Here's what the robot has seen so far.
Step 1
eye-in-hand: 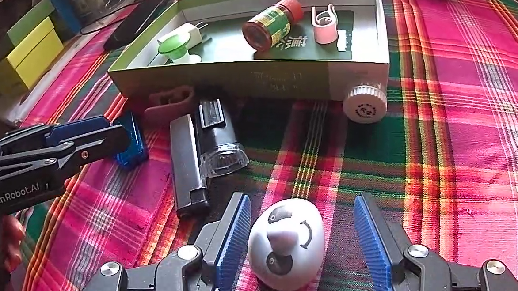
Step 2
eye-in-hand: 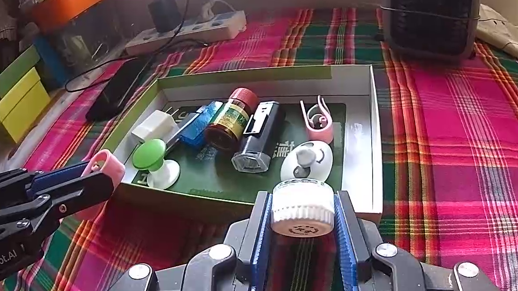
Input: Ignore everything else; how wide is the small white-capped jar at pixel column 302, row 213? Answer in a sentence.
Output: Measured across, the small white-capped jar at pixel column 302, row 213 comes to 2.6 cm.
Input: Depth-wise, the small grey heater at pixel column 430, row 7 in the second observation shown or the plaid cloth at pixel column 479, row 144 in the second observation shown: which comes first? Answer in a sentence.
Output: Of the small grey heater at pixel column 430, row 7 in the second observation shown and the plaid cloth at pixel column 479, row 144 in the second observation shown, the lower depth value goes to the plaid cloth.
